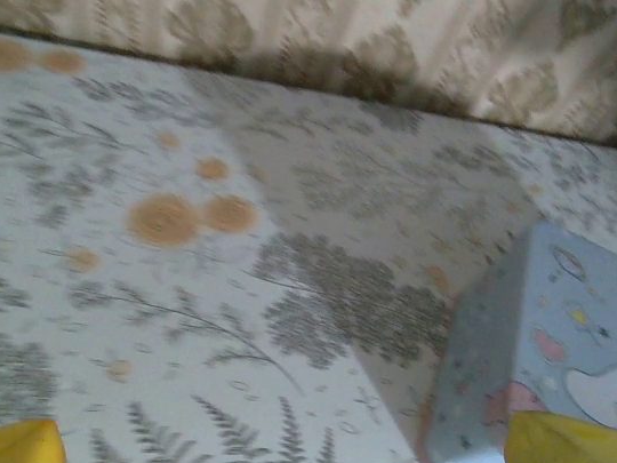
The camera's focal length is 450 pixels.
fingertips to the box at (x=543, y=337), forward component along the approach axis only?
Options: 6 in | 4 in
4 in
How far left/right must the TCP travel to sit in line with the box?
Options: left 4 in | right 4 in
right 4 in
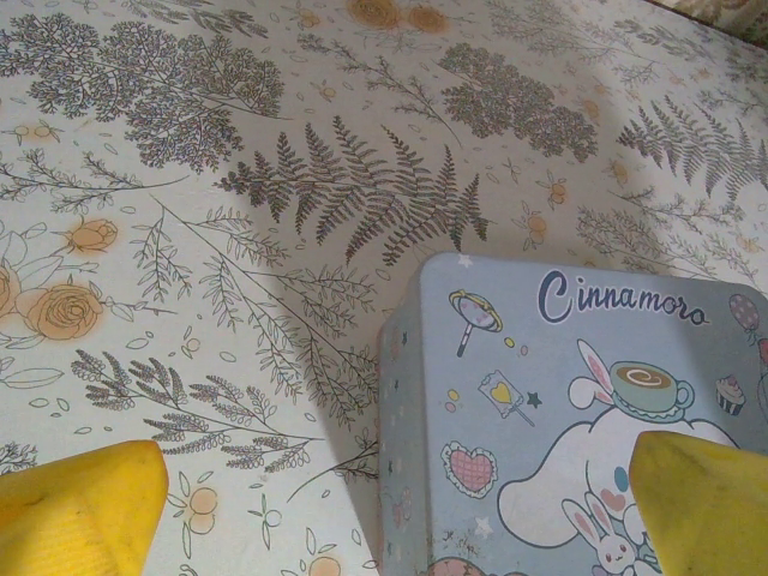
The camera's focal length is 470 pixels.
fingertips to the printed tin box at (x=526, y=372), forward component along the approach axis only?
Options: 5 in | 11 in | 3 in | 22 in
3 in
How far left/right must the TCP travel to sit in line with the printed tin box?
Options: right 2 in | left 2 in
right 2 in
